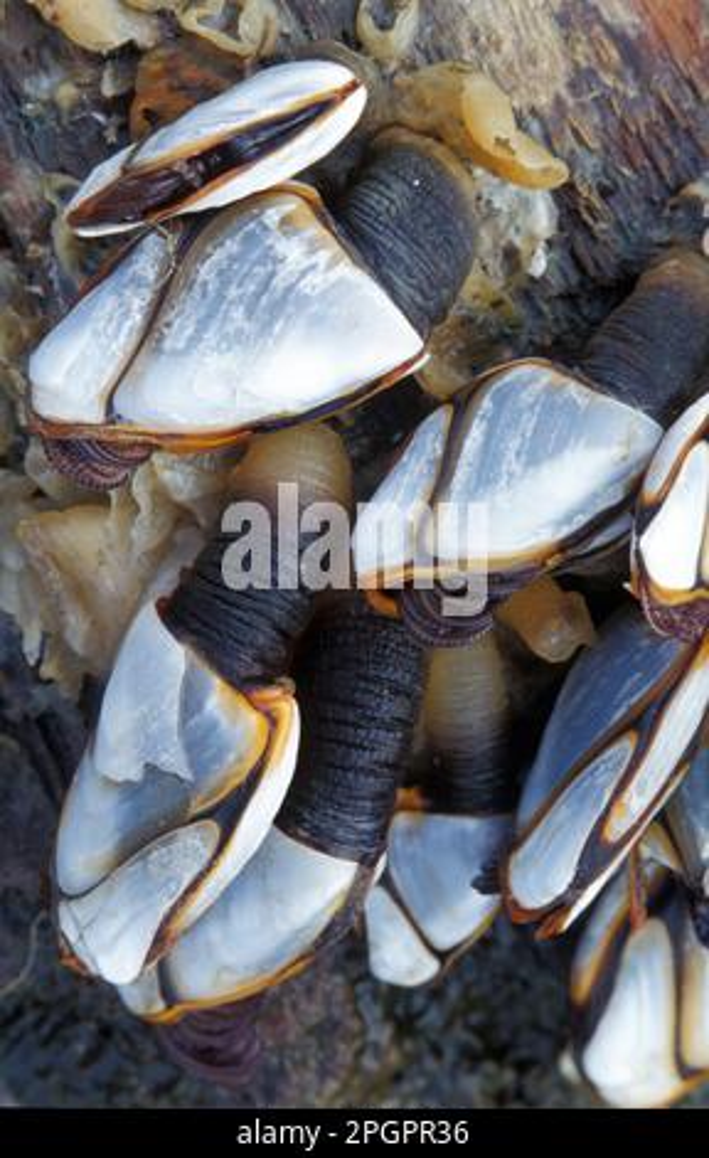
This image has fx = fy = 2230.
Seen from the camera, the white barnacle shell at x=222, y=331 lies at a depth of 7.3 inches.
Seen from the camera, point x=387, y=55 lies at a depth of 7.9 inches.
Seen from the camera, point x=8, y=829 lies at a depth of 9.5 inches.
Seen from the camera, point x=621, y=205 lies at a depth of 8.3 inches.
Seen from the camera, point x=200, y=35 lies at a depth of 7.7 inches.
